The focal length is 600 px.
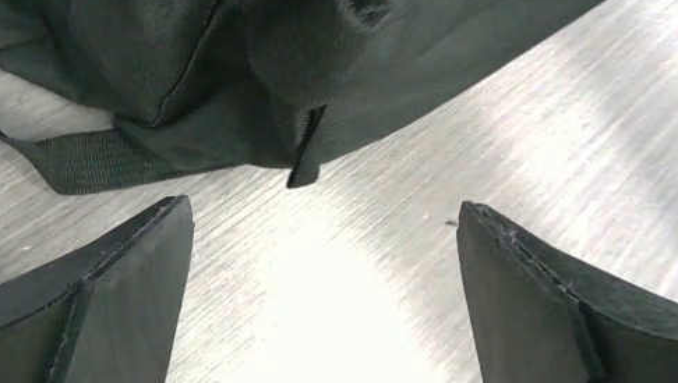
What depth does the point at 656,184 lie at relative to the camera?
15.68 inches

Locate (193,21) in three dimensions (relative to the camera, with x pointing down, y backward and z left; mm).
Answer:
(-42, -144, 36)

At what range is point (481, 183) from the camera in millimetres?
335

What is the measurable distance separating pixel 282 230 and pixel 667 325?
0.22 metres

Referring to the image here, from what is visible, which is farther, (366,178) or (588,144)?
(588,144)

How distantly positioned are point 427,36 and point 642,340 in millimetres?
119

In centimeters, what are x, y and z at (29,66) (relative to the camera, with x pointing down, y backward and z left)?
(-4.9, -23.2, 12.2)

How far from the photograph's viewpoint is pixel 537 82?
364mm

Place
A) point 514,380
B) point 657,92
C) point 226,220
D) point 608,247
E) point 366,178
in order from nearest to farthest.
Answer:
point 514,380
point 226,220
point 366,178
point 608,247
point 657,92

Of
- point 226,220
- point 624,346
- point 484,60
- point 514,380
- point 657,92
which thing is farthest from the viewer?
point 657,92

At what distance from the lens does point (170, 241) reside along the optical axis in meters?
0.13

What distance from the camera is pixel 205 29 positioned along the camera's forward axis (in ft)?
0.49

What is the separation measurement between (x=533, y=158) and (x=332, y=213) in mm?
136

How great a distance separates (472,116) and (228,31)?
0.699 feet

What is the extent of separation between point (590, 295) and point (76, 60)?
0.21 metres

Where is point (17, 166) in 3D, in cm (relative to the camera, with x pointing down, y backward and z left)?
(-1.0, -23.6, 12.7)

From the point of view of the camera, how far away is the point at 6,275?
0.23m

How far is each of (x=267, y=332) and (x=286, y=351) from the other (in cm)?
1.3

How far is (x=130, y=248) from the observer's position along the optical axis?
10.8 centimetres

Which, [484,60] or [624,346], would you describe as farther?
[484,60]

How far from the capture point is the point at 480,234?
0.417 feet

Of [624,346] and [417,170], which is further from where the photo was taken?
[417,170]

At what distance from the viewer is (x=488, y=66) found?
9.10 inches
